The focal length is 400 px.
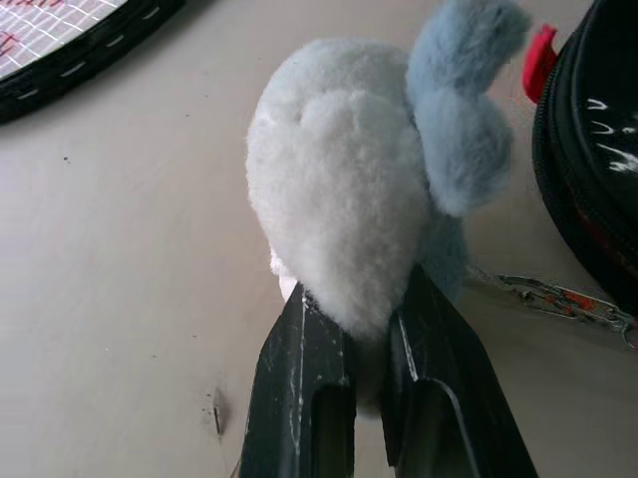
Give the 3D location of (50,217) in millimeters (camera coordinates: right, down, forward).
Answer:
(-116, -11, 169)

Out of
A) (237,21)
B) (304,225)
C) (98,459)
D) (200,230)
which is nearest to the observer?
(304,225)

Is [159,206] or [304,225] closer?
[304,225]

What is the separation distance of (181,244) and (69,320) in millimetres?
49

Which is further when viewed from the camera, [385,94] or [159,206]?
[159,206]

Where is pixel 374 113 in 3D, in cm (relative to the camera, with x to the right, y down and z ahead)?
(1.0, -2.4, 7.3)

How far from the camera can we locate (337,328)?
63 millimetres

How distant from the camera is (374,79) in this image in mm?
79

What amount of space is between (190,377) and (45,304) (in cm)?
7.0

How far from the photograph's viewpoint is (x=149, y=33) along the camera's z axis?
0.217 m

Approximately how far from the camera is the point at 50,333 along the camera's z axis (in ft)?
0.464

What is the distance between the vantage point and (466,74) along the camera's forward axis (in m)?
0.067

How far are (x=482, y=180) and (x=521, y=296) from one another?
0.062 meters

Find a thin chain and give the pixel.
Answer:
(548, 296)

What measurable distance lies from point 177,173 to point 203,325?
0.069 metres

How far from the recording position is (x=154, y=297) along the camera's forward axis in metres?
0.140

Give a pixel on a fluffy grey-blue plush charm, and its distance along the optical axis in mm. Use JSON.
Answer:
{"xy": [340, 190], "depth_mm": 66}

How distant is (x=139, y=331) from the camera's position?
13.5cm

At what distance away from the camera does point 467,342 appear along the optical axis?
6.2 cm
